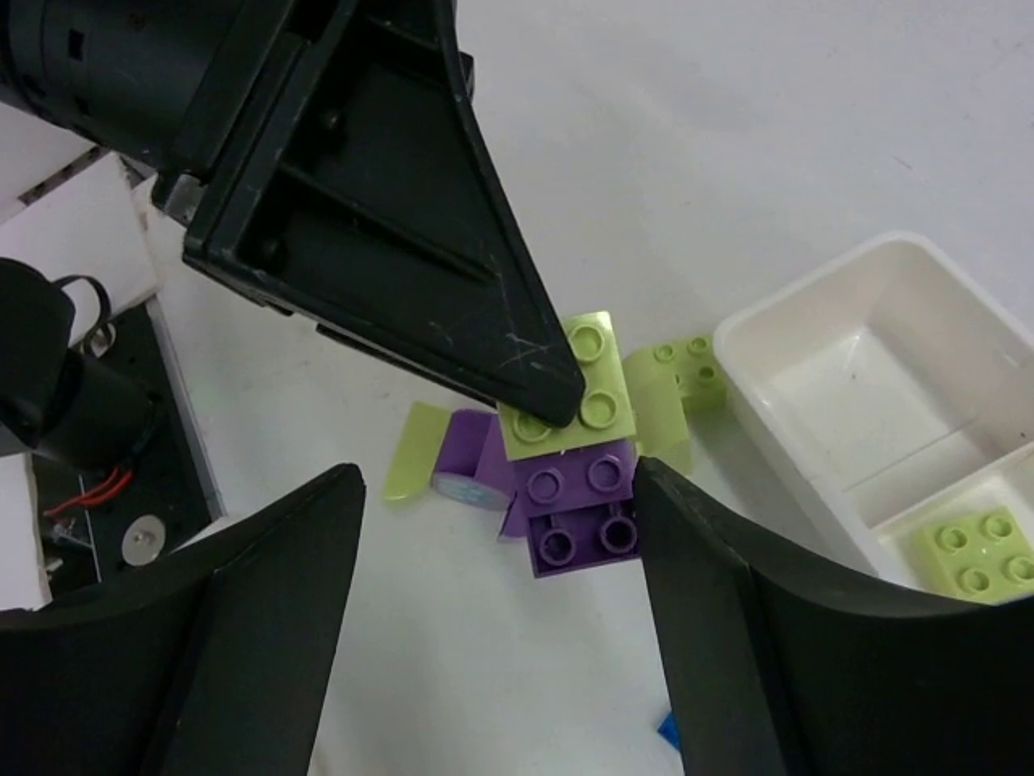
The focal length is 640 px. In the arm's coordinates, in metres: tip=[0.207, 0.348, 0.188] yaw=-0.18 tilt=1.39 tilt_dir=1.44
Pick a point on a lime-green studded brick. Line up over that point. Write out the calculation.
Lime-green studded brick: at (605, 419)
Spot straight below the gripper: (507, 486)
Offset right in the picture ≈ 0.026 m
Offset up in the picture ≈ 0.013 m
Picture right, in the arm's axes = (cos(yaw), sin(yaw)) = (cos(-0.18), sin(-0.18)) = (0.984, -0.179)
Picture up, in the arm's axes = (-sin(yaw), cos(yaw)) = (0.179, 0.984)
Move = offset right · picture right + offset up · picture up = 0.026 · (0.984, -0.179) + 0.013 · (0.179, 0.984) = (0.028, 0.008) m
Goal = tip + move = (0.207, 0.348) + (0.028, 0.008) = (0.235, 0.356) m
Length of the move = √(0.028² + 0.008²) = 0.029 m
Already lined up (within 0.02 m)? 0.029 ≥ 0.02, so no
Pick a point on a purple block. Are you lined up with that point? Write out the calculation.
Purple block: at (587, 537)
Spot straight below the gripper: (507, 486)
Offset right in the picture ≈ 0.017 m
Offset up in the picture ≈ -0.010 m
Picture right, in the arm's axes = (cos(yaw), sin(yaw)) = (cos(-0.18), sin(-0.18)) = (0.984, -0.179)
Picture up, in the arm's axes = (-sin(yaw), cos(yaw)) = (0.179, 0.984)
Move = offset right · picture right + offset up · picture up = 0.017 · (0.984, -0.179) + (-0.010) · (0.179, 0.984) = (0.015, -0.013) m
Goal = tip + move = (0.207, 0.348) + (0.015, -0.013) = (0.222, 0.335) m
Length of the move = √(0.015² + (-0.013)²) = 0.01985 m
Lined up (within 0.02 m)? 0.01985 < 0.02, so yes
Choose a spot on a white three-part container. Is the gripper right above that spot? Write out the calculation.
White three-part container: at (881, 379)
Spot straight below the gripper: (507, 486)
Offset right in the picture ≈ 0.138 m
Offset up in the picture ≈ 0.092 m
Picture right, in the arm's axes = (cos(yaw), sin(yaw)) = (cos(-0.18), sin(-0.18)) = (0.984, -0.179)
Picture up, in the arm's axes = (-sin(yaw), cos(yaw)) = (0.179, 0.984)
Move = offset right · picture right + offset up · picture up = 0.138 · (0.984, -0.179) + 0.092 · (0.179, 0.984) = (0.152, 0.066) m
Goal = tip + move = (0.207, 0.348) + (0.152, 0.066) = (0.359, 0.414) m
Length of the move = √(0.152² + 0.066²) = 0.166 m
Lined up (within 0.02 m)? 0.166 ≥ 0.02, so no
